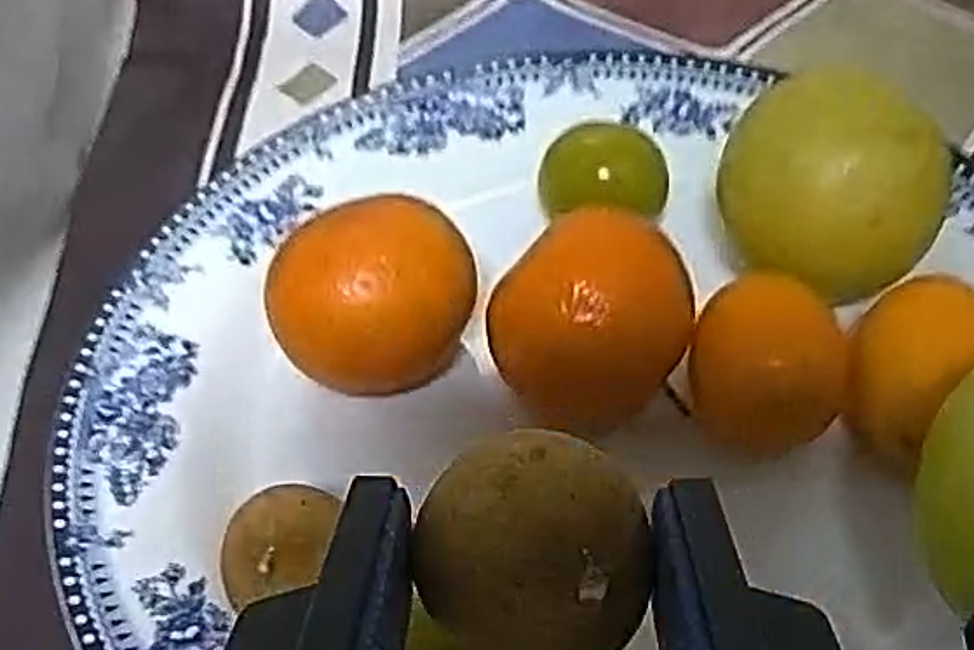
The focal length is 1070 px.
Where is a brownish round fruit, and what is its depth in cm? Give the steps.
Position in the image: (527, 528)
Endpoints: (443, 474), (634, 632)
Span in the image = sqrt((634 - 443)^2 + (632 - 474)^2) = 248 px
Actual span: about 2.7 cm
Depth = focal length * actual span / span in the image = 1070 * 2.7 / 248 = 11.6 cm
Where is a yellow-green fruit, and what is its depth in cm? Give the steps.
Position in the image: (837, 166)
Endpoints: (730, 134), (938, 228)
Span in the image = sqrt((938 - 730)^2 + (228 - 134)^2) = 228 px
Actual span: about 4.8 cm
Depth = focal length * actual span / span in the image = 1070 * 4.8 / 228 = 22.5 cm
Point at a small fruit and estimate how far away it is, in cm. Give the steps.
Position in the image: (372, 284)
Endpoints: (271, 331), (475, 263)
Span in the image = sqrt((475 - 271)^2 + (331 - 263)^2) = 215 px
Actual span: about 4.2 cm
Depth = focal length * actual span / span in the image = 1070 * 4.2 / 215 = 20.9 cm
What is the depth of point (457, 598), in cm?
11.0
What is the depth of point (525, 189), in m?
0.260
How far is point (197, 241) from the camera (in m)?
0.242
